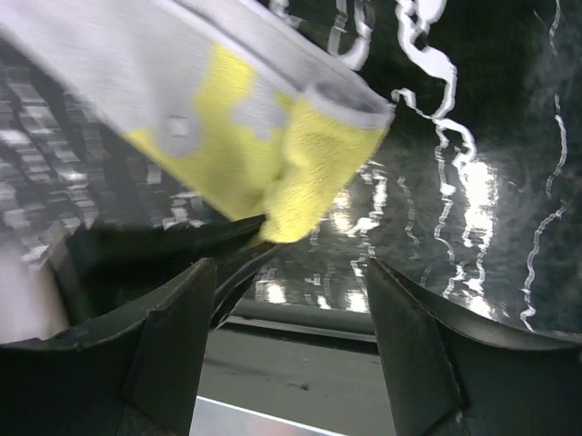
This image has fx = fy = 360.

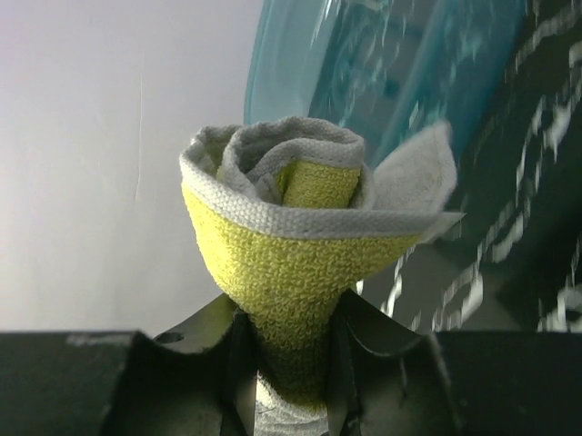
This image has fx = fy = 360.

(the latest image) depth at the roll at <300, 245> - 80 mm
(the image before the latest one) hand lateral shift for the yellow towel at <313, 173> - 12 mm to the right
